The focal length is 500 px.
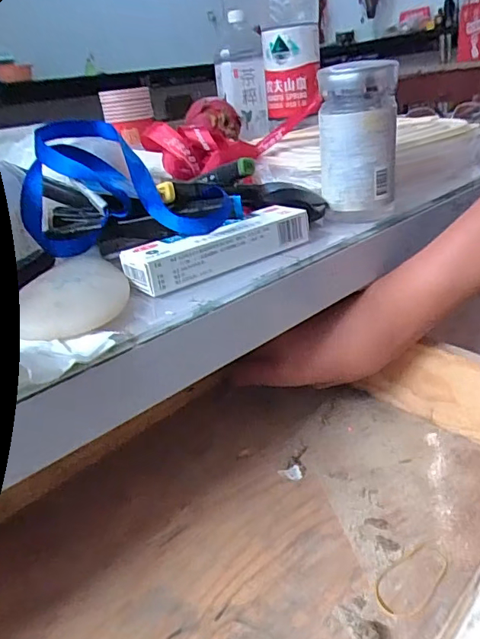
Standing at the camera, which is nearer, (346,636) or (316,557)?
(346,636)

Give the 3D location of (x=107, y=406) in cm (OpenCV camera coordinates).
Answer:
(-6.8, 4.5, 25.6)

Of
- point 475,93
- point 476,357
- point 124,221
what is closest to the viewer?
point 124,221

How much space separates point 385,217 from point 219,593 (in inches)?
11.35

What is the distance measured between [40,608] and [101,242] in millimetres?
235

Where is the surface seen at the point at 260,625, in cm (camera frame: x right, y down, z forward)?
(1.1, 17.4, 28.3)

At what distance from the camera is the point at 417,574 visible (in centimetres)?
30.3

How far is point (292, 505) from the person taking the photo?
13.95 inches

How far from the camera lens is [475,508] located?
342 mm

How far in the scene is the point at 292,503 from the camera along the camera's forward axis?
35.6cm

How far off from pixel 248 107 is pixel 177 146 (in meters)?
0.42

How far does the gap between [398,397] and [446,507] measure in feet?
0.36

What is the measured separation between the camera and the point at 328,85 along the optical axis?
1.140 feet

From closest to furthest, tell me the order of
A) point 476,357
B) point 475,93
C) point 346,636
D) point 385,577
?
point 346,636 < point 385,577 < point 476,357 < point 475,93

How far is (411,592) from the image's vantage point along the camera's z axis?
29.3cm

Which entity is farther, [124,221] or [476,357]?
[476,357]

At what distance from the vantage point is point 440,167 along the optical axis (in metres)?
0.48

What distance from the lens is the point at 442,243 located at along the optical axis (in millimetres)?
346

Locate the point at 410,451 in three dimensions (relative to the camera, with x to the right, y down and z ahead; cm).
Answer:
(13.4, 10.4, 39.2)

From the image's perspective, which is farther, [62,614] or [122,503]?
[122,503]

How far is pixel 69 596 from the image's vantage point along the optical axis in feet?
1.00

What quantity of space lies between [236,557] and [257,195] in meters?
0.27

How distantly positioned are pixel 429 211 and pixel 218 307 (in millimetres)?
236
